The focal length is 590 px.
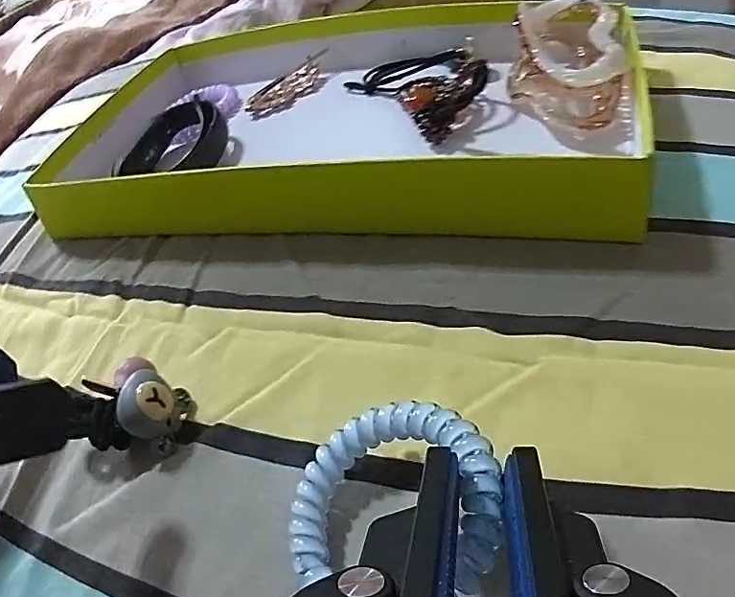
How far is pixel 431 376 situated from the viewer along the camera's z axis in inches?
6.38

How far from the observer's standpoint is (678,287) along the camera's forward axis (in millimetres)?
160

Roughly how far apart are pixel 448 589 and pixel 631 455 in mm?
72

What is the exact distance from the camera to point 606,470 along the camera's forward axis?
0.13 m

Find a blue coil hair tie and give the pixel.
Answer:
(383, 451)

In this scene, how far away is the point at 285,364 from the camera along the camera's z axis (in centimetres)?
17.9

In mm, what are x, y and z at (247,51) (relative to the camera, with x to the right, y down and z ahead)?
(-77, -149, 334)

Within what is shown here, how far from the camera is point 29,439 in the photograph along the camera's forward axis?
13.0 centimetres

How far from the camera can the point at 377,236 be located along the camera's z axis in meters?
0.21

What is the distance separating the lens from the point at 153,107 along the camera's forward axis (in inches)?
13.32

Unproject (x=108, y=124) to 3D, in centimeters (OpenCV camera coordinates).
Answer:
(-15.2, -9.9, 30.8)

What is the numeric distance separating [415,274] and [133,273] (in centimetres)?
12.1

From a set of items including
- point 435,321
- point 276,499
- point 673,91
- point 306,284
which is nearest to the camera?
point 276,499

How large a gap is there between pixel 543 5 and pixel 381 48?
96 millimetres

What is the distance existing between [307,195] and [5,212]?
0.25 meters

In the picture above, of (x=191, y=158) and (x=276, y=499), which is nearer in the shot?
(x=276, y=499)

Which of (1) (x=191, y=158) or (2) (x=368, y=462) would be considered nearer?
(2) (x=368, y=462)

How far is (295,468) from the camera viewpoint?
152 mm
